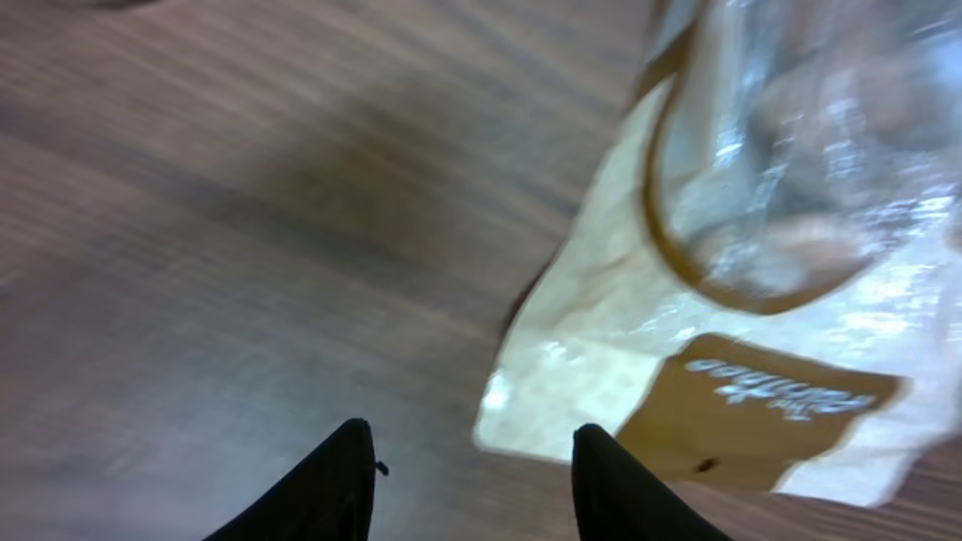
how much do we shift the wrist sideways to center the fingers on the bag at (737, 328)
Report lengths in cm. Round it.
8 cm right, approximately.
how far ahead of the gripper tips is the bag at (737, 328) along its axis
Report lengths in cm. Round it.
About 6 cm, forward only.
